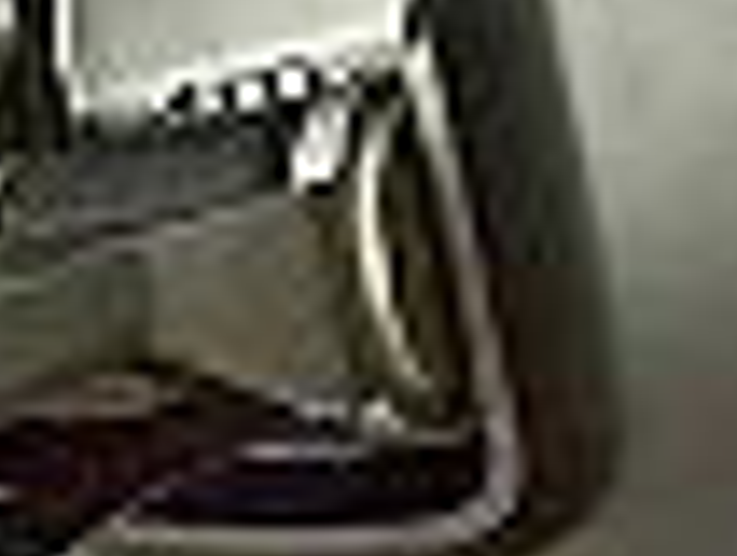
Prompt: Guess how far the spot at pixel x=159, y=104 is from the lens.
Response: ~54.7cm

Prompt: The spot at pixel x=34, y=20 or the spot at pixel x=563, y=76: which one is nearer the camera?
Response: the spot at pixel x=563, y=76

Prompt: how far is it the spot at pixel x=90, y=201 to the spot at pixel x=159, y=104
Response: ~12.1cm

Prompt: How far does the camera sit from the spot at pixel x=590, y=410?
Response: ~46.9cm

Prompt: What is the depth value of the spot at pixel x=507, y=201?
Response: ~46.4cm

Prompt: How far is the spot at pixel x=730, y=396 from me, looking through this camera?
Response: ~45.1cm

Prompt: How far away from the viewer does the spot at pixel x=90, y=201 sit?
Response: ~43.7cm

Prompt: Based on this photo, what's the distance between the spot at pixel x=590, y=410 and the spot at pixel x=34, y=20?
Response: ~29.4cm

